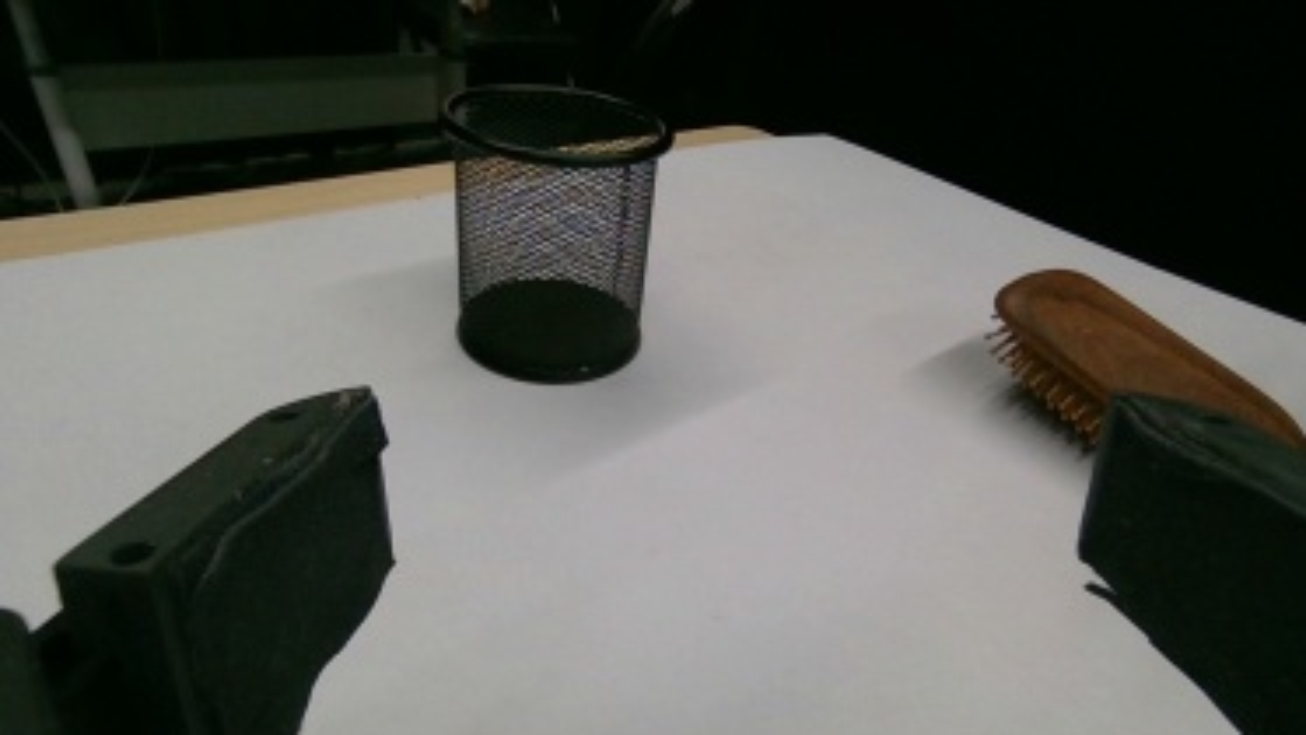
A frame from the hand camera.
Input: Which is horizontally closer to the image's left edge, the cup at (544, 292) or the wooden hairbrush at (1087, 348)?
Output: the cup
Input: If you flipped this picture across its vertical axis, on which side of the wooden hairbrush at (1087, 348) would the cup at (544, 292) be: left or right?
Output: right
